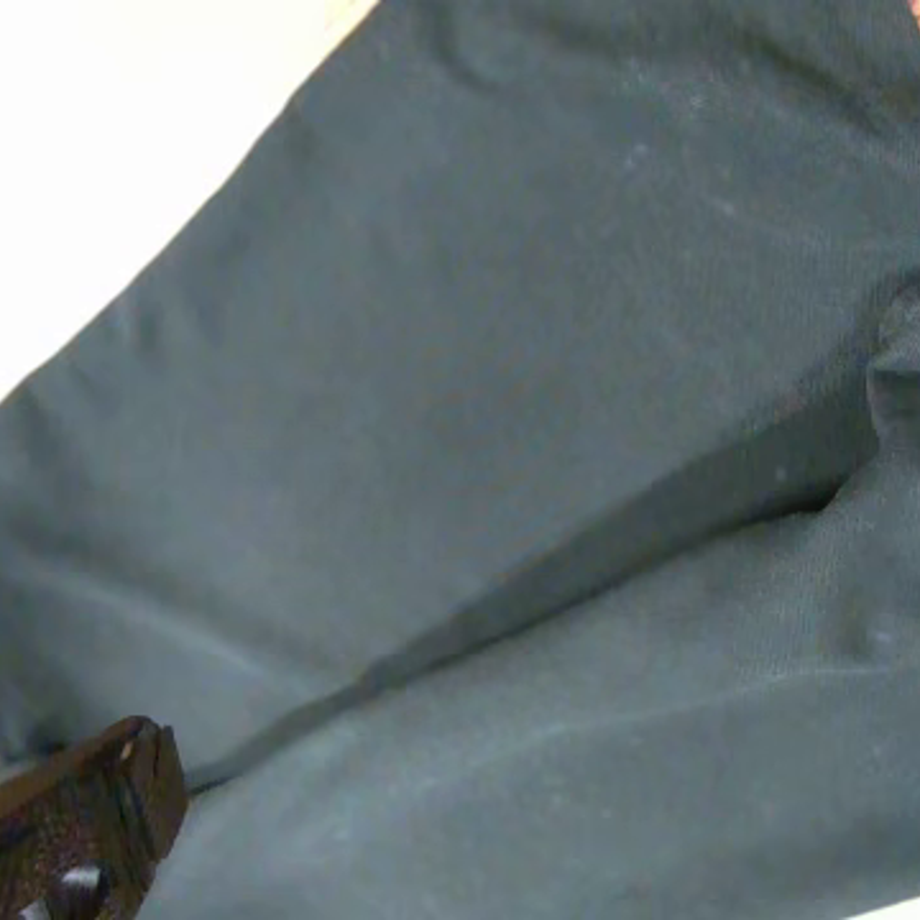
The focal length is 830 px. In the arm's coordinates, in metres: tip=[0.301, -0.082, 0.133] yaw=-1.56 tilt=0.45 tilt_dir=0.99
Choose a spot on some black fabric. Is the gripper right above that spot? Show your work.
Black fabric: pixel (635, 451)
Where the gripper would land: (761, 494)
Gap right in the picture ≈ -0.037 m
Gap up in the picture ≈ 0.009 m
Picture right, in the arm's axes = (cos(yaw), sin(yaw)) = (cos(-1.56), sin(-1.56)) = (0.011, -1.000)
Picture up, in the arm's axes = (-sin(yaw), cos(yaw)) = (1.000, 0.011)
Move = gap right × picture right + gap up × picture up = -0.037 × (0.011, -1.000) + 0.009 × (1.000, 0.011) = (0.009, 0.037) m
New position = tip + move = (0.301, -0.082) + (0.009, 0.037) = (0.310, -0.045) m
Length of the move = √(0.009² + 0.037²) = 0.038 m
Lined up (within 0.02 m)? 0.038 ≥ 0.02, so no
